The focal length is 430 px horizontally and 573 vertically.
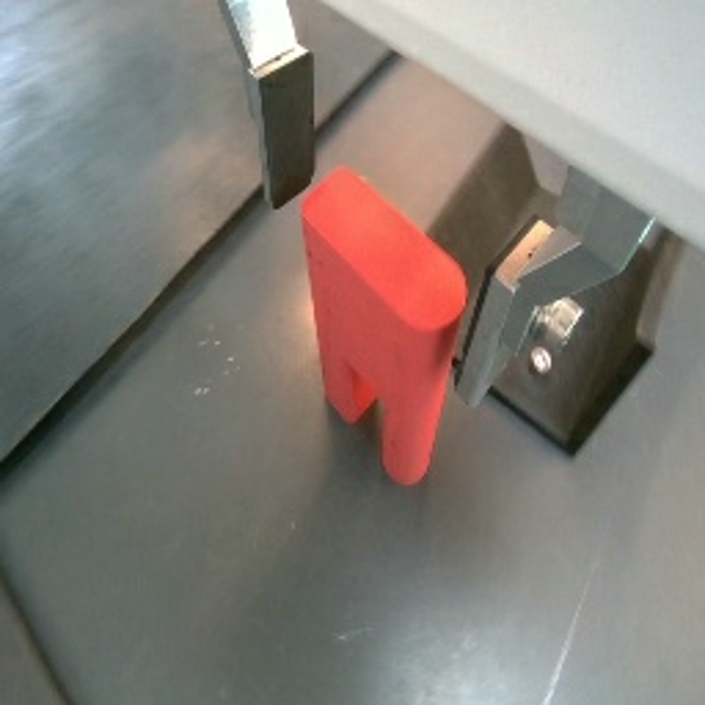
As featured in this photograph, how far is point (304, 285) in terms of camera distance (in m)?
0.267

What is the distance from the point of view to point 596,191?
8.9 cm

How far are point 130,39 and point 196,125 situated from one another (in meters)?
0.048

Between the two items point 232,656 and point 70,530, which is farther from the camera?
point 70,530

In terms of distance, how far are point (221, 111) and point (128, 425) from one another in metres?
0.157

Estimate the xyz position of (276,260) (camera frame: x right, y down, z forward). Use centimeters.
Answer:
(-4.3, -4.6, 27.7)

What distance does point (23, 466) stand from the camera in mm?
226

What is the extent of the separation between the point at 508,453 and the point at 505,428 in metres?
0.010

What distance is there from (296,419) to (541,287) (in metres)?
0.149

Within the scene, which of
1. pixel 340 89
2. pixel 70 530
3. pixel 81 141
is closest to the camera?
pixel 70 530

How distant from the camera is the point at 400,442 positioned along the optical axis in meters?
0.184

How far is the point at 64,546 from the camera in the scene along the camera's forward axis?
20.8 centimetres

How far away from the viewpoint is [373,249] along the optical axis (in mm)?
142

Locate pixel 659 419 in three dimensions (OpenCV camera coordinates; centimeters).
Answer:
(16.2, 2.5, 22.0)

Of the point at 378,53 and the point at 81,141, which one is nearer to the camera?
the point at 81,141

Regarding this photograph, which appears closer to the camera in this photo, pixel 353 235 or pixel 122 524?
pixel 353 235

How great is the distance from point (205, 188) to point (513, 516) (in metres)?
0.226

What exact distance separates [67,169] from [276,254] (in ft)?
0.393

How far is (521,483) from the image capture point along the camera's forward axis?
0.210 m

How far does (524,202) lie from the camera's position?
0.895ft

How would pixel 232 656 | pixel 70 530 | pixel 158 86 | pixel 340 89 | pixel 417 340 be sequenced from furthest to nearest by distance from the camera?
1. pixel 340 89
2. pixel 158 86
3. pixel 70 530
4. pixel 232 656
5. pixel 417 340

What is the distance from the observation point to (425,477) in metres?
0.214

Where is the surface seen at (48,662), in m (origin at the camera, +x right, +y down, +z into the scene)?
(-0.130, 0.101, 0.188)
